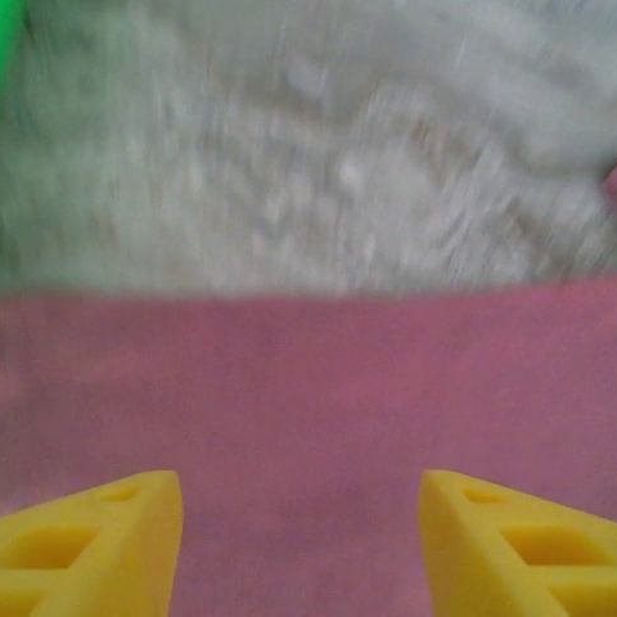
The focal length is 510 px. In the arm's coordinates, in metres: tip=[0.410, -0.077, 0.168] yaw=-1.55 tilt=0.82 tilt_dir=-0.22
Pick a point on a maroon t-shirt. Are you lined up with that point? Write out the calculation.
Maroon t-shirt: at (297, 426)
Going straight down, the gripper lands at: (219, 494)
Gap right in the picture ≈ 0.037 m
Gap up in the picture ≈ 0.031 m
Picture right, in the arm's axes = (cos(yaw), sin(yaw)) = (cos(-1.55), sin(-1.55)) = (0.021, -1.000)
Picture up, in the arm's axes = (-sin(yaw), cos(yaw)) = (1.000, 0.021)
Move = gap right · picture right + gap up · picture up = 0.037 · (0.021, -1.000) + 0.031 · (1.000, 0.021) = (0.032, -0.036) m
New position = tip + move = (0.410, -0.077) + (0.032, -0.036) = (0.442, -0.113) m
Distance to move = √(0.032² + (-0.036)²) = 0.048 m
Lined up (within 0.02 m)? 0.048 ≥ 0.02, so no
